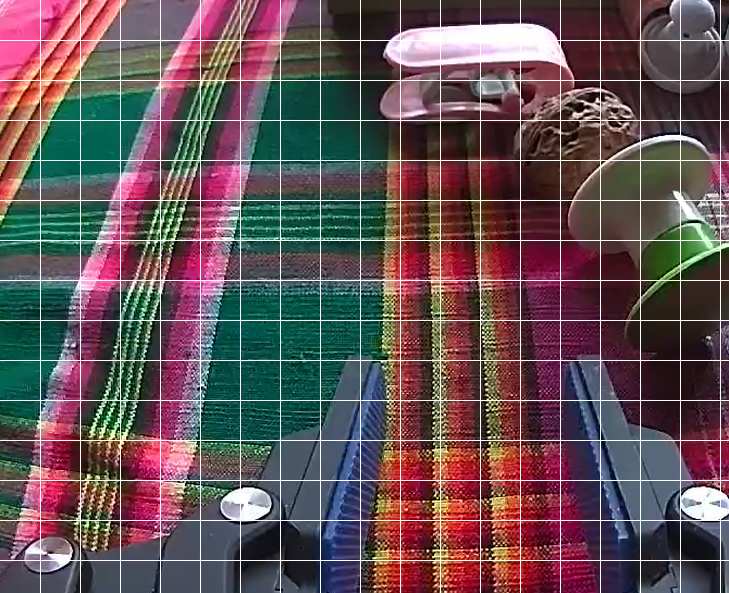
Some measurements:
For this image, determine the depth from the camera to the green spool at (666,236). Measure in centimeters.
11.7
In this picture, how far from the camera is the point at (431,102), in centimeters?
16.8
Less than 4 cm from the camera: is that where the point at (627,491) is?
Nope
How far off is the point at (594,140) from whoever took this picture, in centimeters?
14.0
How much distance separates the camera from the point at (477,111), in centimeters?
16.8
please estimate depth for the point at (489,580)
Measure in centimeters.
10.8
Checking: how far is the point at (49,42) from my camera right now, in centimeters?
23.0
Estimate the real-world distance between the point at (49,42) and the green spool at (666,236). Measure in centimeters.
23.1
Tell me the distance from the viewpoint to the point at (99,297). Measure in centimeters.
15.4
